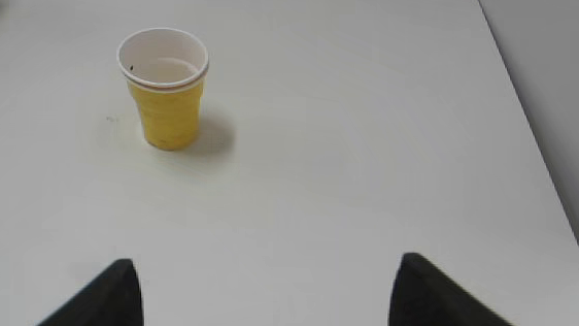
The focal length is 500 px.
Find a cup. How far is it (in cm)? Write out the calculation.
Position in the image: (165, 89)
Endpoints: (152, 27), (192, 141)
Size in the image = sqrt((192 - 152)^2 + (141 - 27)^2) = 121 px
Actual size: about 9.7 cm
Distance = focal length * actual size / size in the image = 500 * 9.7 / 121 = 40.1 cm
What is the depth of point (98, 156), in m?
0.43
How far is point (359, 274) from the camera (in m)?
0.38
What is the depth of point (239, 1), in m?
0.59
